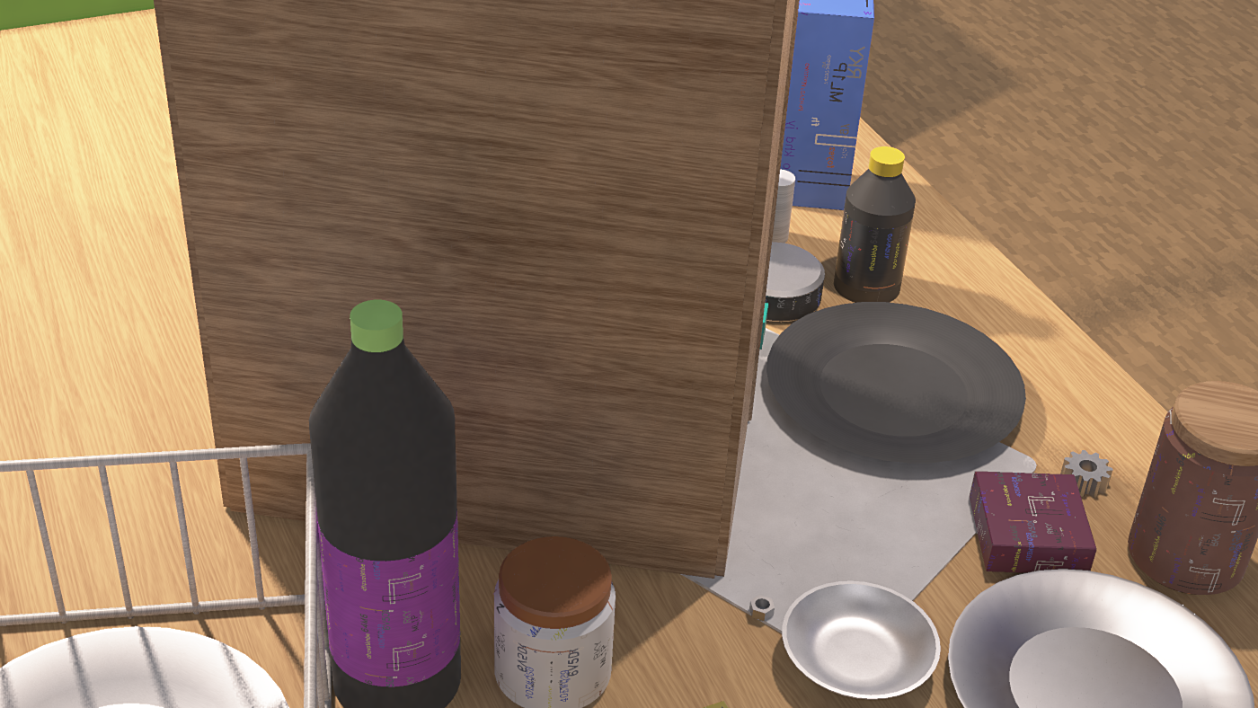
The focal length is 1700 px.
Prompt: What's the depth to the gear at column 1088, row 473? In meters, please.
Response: 1.35

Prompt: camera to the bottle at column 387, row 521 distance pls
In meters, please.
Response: 1.03

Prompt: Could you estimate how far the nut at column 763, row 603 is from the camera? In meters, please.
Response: 1.24

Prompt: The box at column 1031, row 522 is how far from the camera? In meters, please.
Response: 1.28

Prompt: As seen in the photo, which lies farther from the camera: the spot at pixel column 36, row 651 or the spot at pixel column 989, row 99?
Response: spot at pixel column 989, row 99

